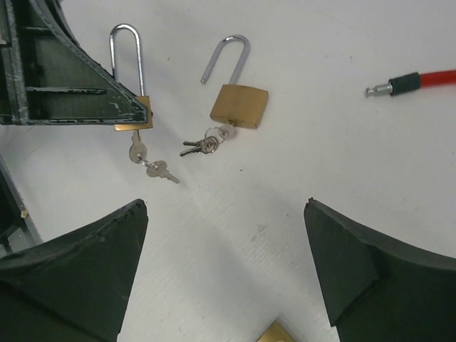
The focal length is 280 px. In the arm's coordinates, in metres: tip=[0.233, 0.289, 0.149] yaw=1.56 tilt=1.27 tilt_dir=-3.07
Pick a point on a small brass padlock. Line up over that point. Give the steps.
Small brass padlock: at (239, 106)
Where the gripper would land: (262, 240)
Offset right in the picture ≈ -0.018 m
Offset up in the picture ≈ 0.145 m
Picture right, in the arm's axes = (cos(yaw), sin(yaw)) = (cos(1.56), sin(1.56)) = (0.011, 1.000)
Picture up, in the arm's axes = (-sin(yaw), cos(yaw)) = (-1.000, 0.011)
Move = offset right × picture right + offset up × picture up = -0.018 × (0.011, 1.000) + 0.145 × (-1.000, 0.011) = (-0.145, -0.016) m
New position = tip + move = (0.233, 0.289) + (-0.145, -0.016) = (0.088, 0.273) m
Distance to move = √((-0.145)² + (-0.016)²) = 0.146 m
Lined up before the move (within 0.02 m)? 0.146 ≥ 0.02, so no
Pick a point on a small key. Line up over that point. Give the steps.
Small key: at (138, 149)
Where the gripper would land: (262, 240)
Offset right in the picture ≈ -0.086 m
Offset up in the picture ≈ 0.063 m
Picture right, in the arm's axes = (cos(yaw), sin(yaw)) = (cos(1.56), sin(1.56)) = (0.011, 1.000)
Picture up, in the arm's axes = (-sin(yaw), cos(yaw)) = (-1.000, 0.011)
Move = offset right × picture right + offset up × picture up = -0.086 × (0.011, 1.000) + 0.063 × (-1.000, 0.011) = (-0.064, -0.085) m
New position = tip + move = (0.233, 0.289) + (-0.064, -0.085) = (0.169, 0.204) m
Distance to move = √((-0.064)² + (-0.085)²) = 0.106 m
Lined up before the move (within 0.02 m)? 0.106 ≥ 0.02, so no
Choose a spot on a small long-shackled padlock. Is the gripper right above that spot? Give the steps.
Small long-shackled padlock: at (143, 99)
Where the gripper would land: (262, 240)
Offset right in the picture ≈ -0.072 m
Offset up in the picture ≈ 0.094 m
Picture right, in the arm's axes = (cos(yaw), sin(yaw)) = (cos(1.56), sin(1.56)) = (0.011, 1.000)
Picture up, in the arm's axes = (-sin(yaw), cos(yaw)) = (-1.000, 0.011)
Move = offset right × picture right + offset up × picture up = -0.072 × (0.011, 1.000) + 0.094 × (-1.000, 0.011) = (-0.095, -0.071) m
New position = tip + move = (0.233, 0.289) + (-0.095, -0.071) = (0.138, 0.218) m
Distance to move = √((-0.095)² + (-0.071)²) = 0.119 m
Lined up (within 0.02 m)? 0.119 ≥ 0.02, so no
